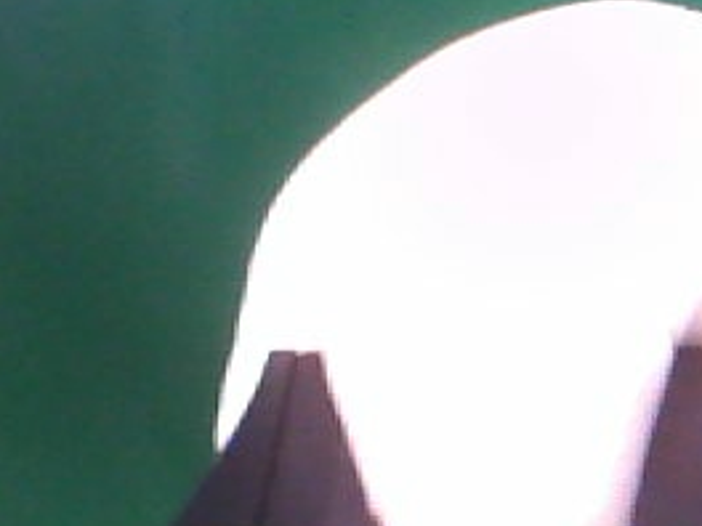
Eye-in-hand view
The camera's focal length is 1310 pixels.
Compute the depth of point (x=118, y=75) in camera coordinates. Use cm. -> 25.3 cm.
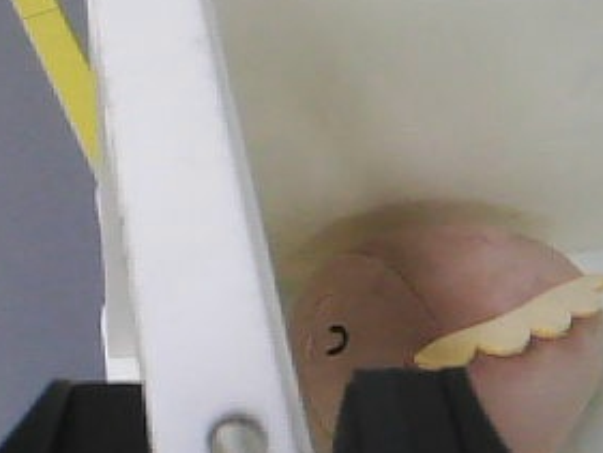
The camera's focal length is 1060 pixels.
Compute the depth of point (x=417, y=267) in camera coordinates. Use cm. -> 32.5 cm.
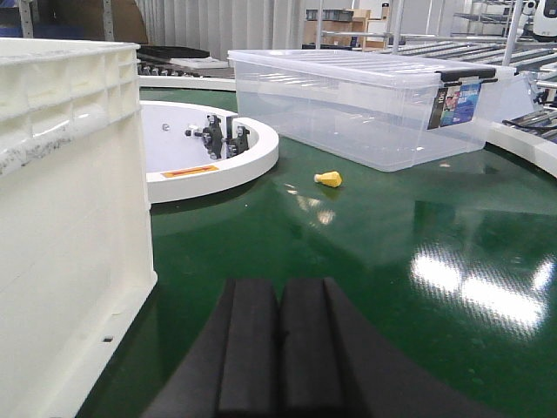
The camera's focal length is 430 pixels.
Compute the depth of point (x=262, y=257) in camera coordinates. Use cm. -> 47.6 cm.
